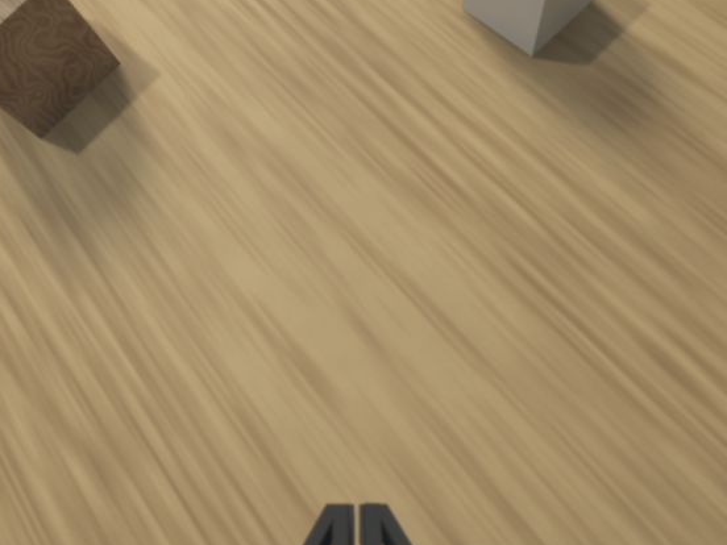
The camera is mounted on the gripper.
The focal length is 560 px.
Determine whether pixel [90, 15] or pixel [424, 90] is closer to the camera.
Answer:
pixel [424, 90]
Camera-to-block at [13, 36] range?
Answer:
about 17.9 cm
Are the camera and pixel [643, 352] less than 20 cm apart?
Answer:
yep
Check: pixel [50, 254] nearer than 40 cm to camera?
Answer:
yep
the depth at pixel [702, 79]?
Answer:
about 18.3 cm
